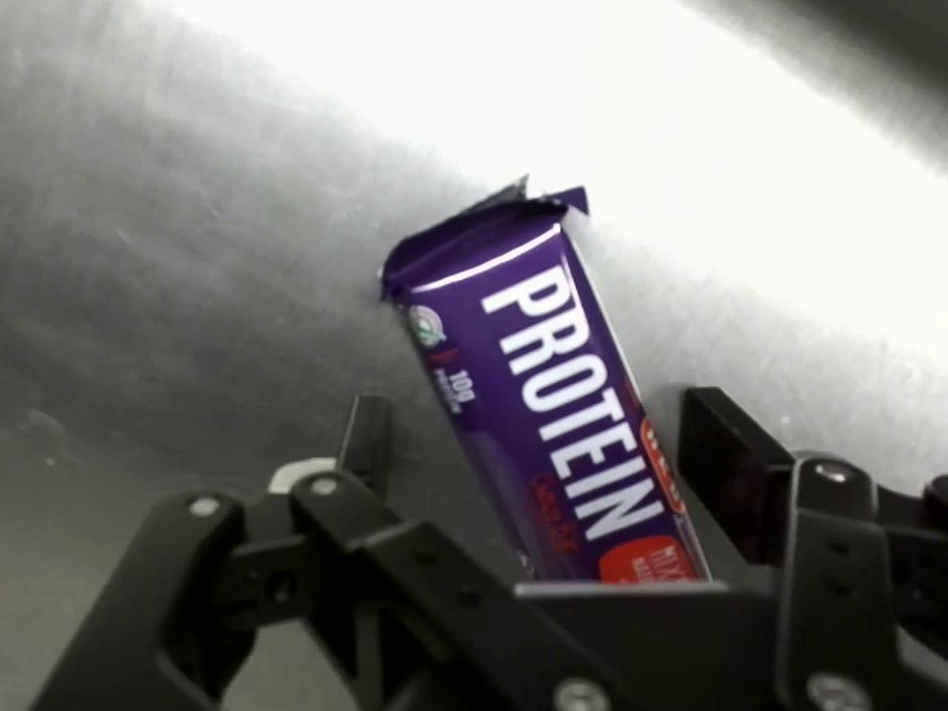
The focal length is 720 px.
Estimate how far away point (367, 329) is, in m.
0.163
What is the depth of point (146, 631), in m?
0.086
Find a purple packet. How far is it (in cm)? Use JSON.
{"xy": [489, 289], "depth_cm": 14.3}
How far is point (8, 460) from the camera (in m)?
0.164
